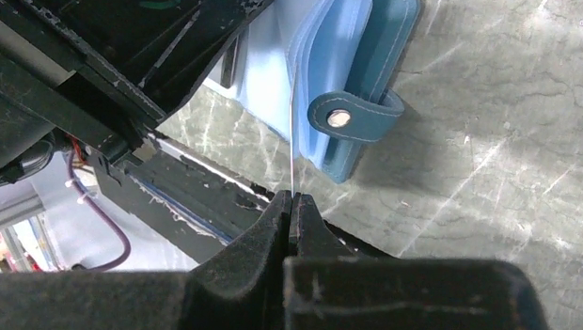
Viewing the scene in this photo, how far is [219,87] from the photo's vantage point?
25.6cm

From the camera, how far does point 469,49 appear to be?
149 millimetres

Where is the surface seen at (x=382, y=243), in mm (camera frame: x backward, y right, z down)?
(-222, 50, 43)

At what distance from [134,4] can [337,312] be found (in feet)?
0.520

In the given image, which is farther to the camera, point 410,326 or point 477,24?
point 477,24

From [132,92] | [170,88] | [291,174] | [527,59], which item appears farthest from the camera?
[291,174]

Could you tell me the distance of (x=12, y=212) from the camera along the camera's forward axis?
0.751 meters

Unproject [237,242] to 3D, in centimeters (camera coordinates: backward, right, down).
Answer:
(-9.7, -1.3, 1.8)

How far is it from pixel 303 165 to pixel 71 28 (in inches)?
5.37

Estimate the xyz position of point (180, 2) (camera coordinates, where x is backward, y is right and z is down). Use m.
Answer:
(-0.169, -0.046, -0.068)

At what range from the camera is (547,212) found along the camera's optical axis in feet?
0.505

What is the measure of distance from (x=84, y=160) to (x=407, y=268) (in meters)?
0.512

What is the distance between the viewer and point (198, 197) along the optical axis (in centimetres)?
34.4

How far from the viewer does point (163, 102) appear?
0.186 metres

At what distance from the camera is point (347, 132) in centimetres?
16.3

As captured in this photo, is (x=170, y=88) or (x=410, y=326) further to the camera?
(x=170, y=88)

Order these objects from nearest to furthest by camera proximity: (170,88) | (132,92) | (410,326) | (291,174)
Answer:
(410,326) → (132,92) → (170,88) → (291,174)

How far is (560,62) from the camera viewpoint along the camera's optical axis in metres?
0.131

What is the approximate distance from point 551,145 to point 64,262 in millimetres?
914

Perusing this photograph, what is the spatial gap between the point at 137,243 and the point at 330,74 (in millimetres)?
390

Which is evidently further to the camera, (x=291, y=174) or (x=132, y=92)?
(x=291, y=174)

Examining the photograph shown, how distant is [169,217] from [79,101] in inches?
9.62

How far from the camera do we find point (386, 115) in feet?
0.532
